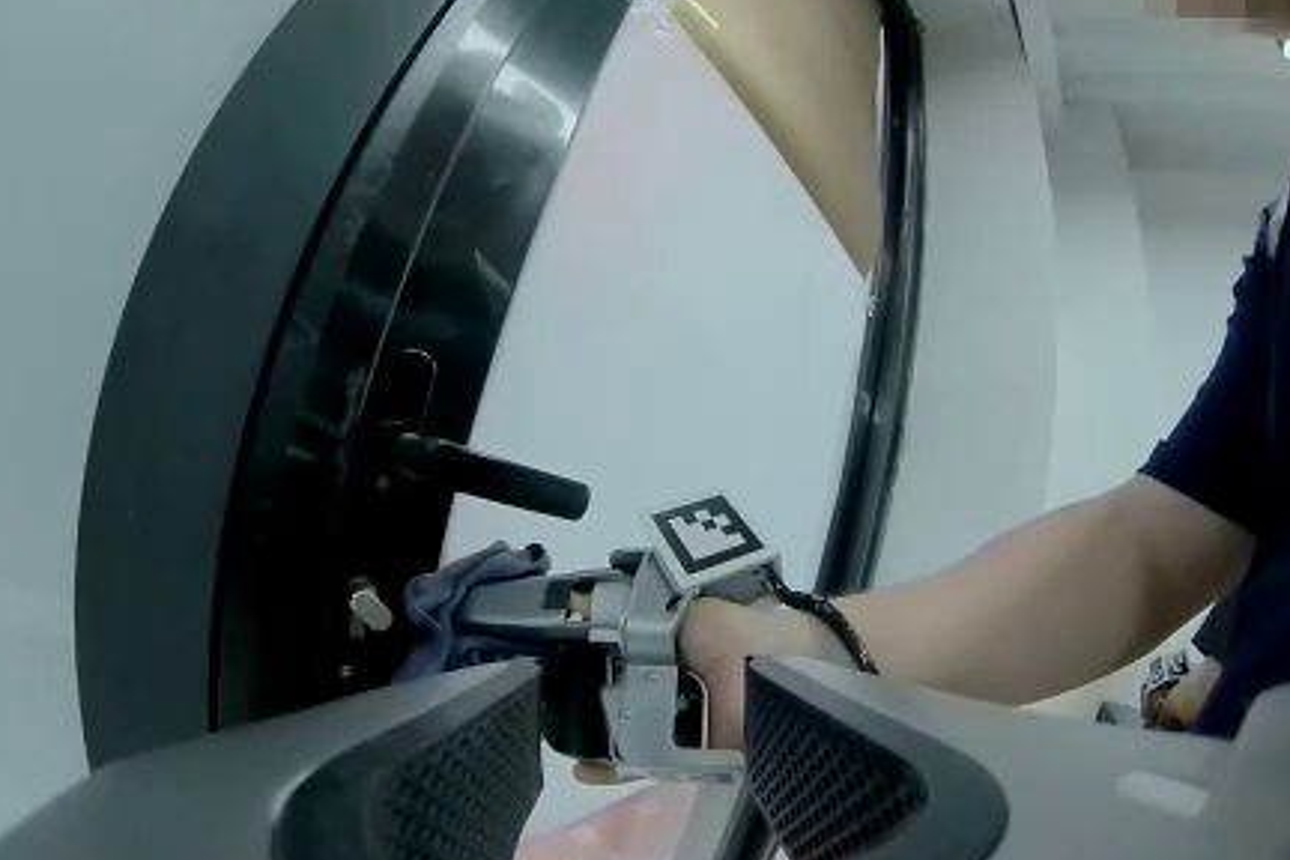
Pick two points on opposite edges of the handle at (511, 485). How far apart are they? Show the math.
Actual size ~ 11.9 cm
Edge pixels: (388, 446), (587, 510)
Apparent size = sqrt((587 - 388)**2 + (510 - 446)**2) = 209 px
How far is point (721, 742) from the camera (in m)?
0.196
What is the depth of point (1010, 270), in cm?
73.5
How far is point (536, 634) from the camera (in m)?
0.244
